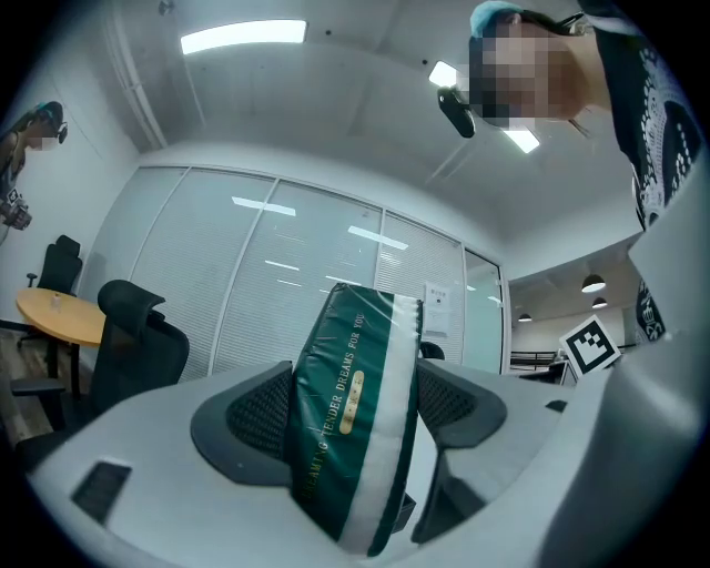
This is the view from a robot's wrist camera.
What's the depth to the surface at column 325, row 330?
9.3 centimeters from the camera.

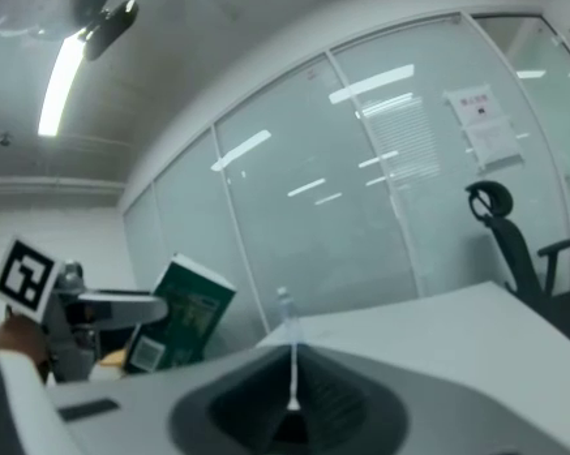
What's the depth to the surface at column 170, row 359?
18.3 centimeters from the camera.

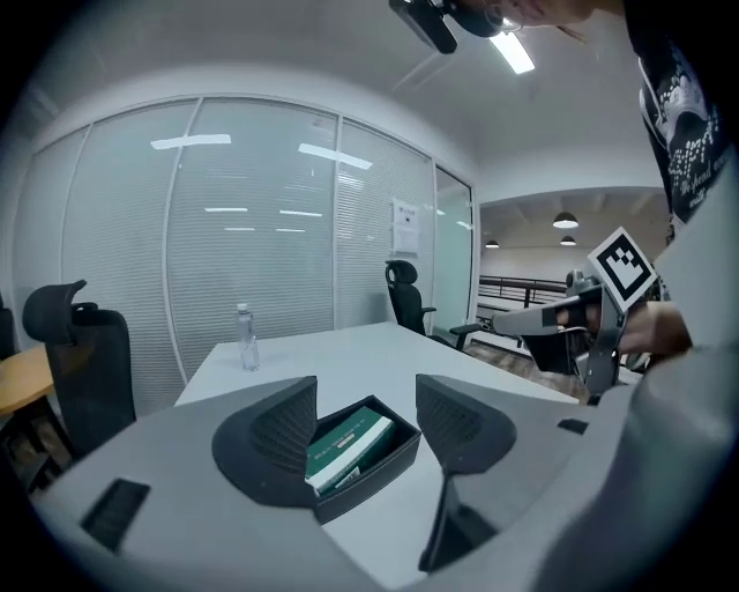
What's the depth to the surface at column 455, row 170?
174.5 centimeters from the camera.

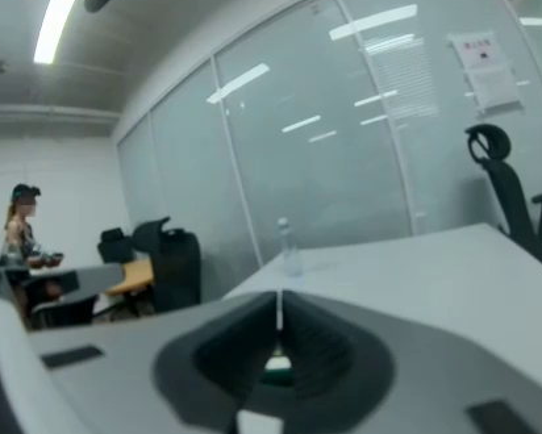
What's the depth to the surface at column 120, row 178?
251.5 centimeters from the camera.

